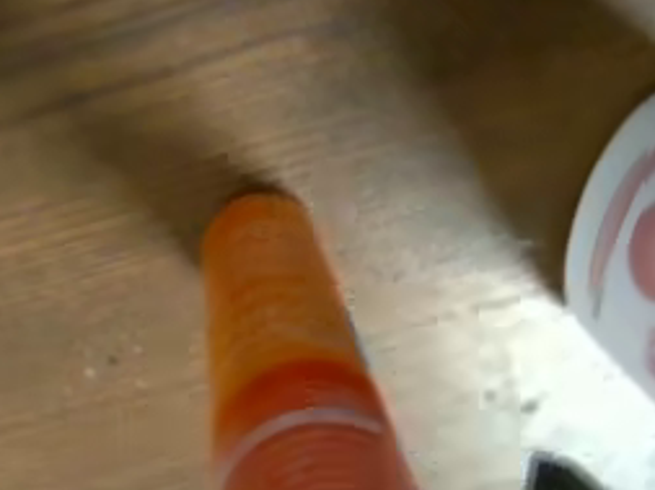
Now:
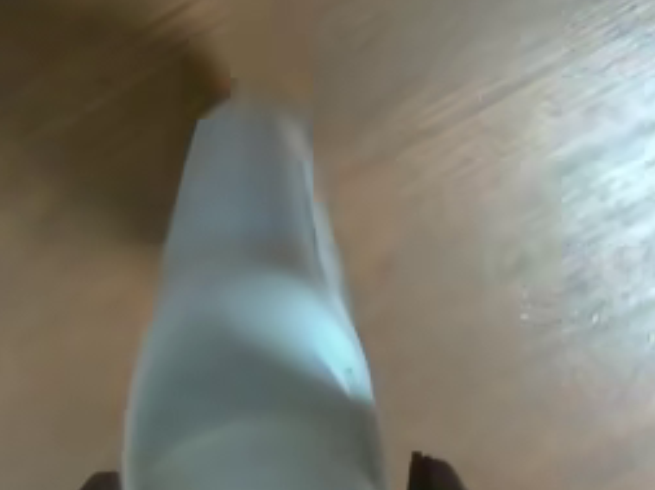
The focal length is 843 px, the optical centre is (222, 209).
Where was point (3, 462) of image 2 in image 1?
out of view
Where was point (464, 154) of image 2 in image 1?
out of view
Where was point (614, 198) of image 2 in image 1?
out of view
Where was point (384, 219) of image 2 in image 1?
out of view
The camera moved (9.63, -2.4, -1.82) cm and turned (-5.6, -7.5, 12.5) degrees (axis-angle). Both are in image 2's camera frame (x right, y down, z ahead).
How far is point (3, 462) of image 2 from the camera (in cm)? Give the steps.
Match in image 1: out of view, so can't triangulate
Depth by eye: about 24.0 cm
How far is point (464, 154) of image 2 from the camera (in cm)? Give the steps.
Match in image 1: out of view, so can't triangulate
Depth by eye: about 20.4 cm
